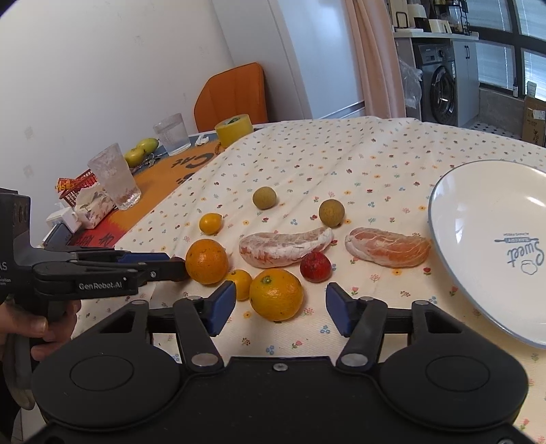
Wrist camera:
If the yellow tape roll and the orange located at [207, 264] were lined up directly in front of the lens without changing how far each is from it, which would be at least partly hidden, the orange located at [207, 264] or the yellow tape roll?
the yellow tape roll
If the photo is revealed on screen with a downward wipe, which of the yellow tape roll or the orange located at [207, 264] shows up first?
the yellow tape roll
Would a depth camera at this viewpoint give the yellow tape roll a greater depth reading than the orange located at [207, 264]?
yes
